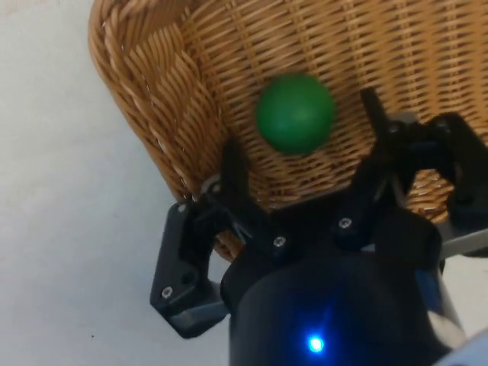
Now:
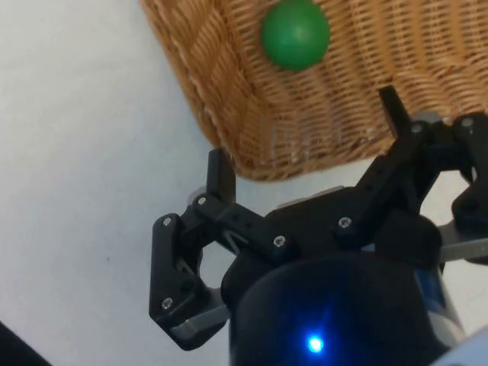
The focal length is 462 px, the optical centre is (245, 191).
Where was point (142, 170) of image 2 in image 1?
[125, 245]
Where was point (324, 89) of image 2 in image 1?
[328, 160]
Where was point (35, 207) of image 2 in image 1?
[6, 288]
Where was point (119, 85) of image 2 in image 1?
[94, 160]
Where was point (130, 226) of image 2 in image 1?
[114, 302]
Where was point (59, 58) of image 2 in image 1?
[23, 134]
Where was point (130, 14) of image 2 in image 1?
[103, 86]
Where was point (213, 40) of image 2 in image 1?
[201, 120]
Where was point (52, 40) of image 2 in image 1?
[13, 115]
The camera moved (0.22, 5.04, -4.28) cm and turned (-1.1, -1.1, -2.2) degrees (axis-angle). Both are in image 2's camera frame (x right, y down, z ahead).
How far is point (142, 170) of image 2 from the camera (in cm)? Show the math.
Match in image 1: (125, 245)
Lens distortion: small
With the camera's turn undone = (125, 245) rotated by (1.1, 1.1, 2.2) degrees = (133, 231)
Parallax in y = 231 - 170 = 61 px
Pixels from centre = 231 - 191 = 40 px
Depth = (focal length · move down - pixels from centre · move ahead) / parallax = (462 · 5.04 - 40 · (-4.28)) / 61 = (2328.48 - (-171.2)) / 61 = 2499.68 / 61 = 41.0 cm
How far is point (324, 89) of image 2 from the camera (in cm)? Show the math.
Match in image 1: (328, 160)
Lens distortion: small
With the camera's turn undone = (328, 160) rotated by (1.1, 1.1, 2.2) degrees = (339, 154)
Parallax in y = 154 - 89 = 65 px
Pixels from centre = 154 - 191 = -37 px
Depth = (focal length · move down - pixels from centre · move ahead) / parallax = (462 · 5.04 - (-37) · (-4.28)) / 65 = (2328.48 - 158.36) / 65 = 2170.12 / 65 = 33.4 cm
